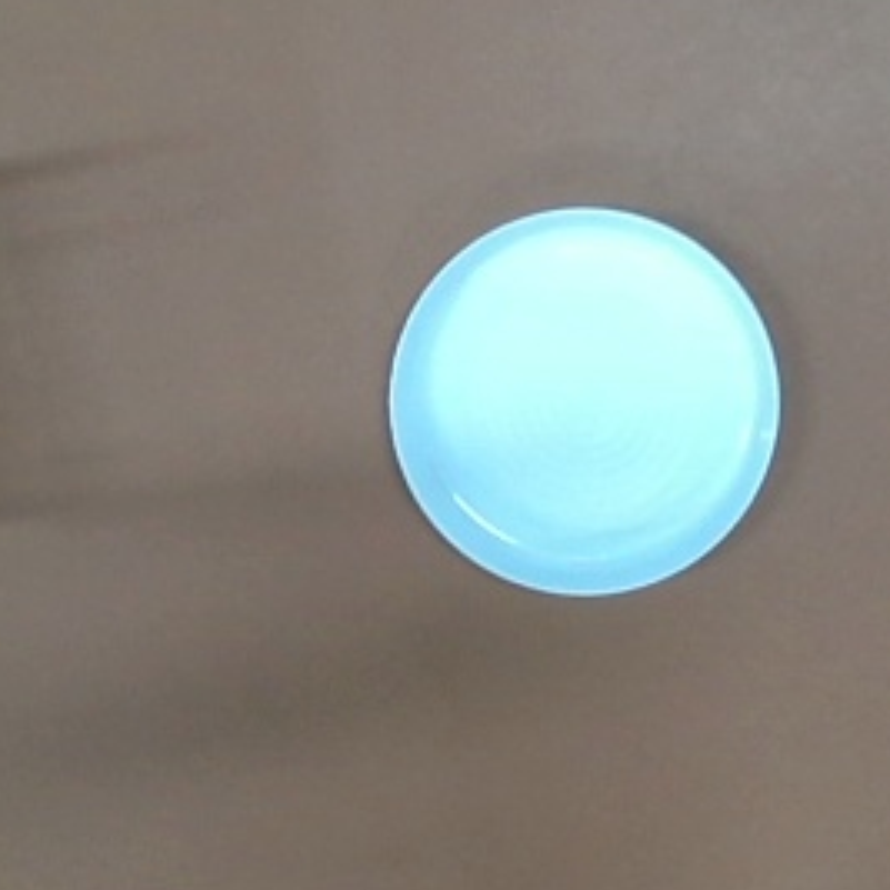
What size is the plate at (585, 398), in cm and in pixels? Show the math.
Physical span: about 18.7 cm
Edge pixels: (388, 401), (781, 401)
Span in the image = 781 - 388 = 393 px
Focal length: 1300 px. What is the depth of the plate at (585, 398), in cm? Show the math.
Depth = focal length * physical span / span in the image = 1300 * 18.7 / 393 = 61.9 cm
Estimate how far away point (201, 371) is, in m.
0.63
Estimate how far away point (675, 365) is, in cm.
61.8
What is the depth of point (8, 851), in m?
0.69
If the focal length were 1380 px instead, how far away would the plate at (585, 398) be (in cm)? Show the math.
Depth = focal length * physical span / span in the image = 1380 * 18.7 / 393 = 65.7 cm
